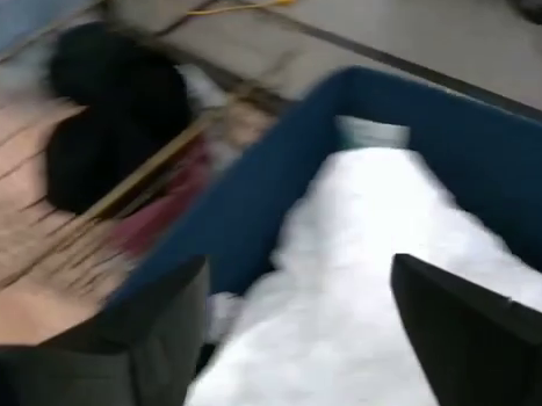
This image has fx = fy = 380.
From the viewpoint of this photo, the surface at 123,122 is 28 cm away.
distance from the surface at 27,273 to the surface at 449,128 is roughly 38 cm
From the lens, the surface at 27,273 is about 35 cm away.
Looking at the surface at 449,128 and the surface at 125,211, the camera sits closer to the surface at 449,128.
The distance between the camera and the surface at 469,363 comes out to 7 cm.
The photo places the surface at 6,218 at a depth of 39 cm.
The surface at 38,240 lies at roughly 37 cm from the camera.
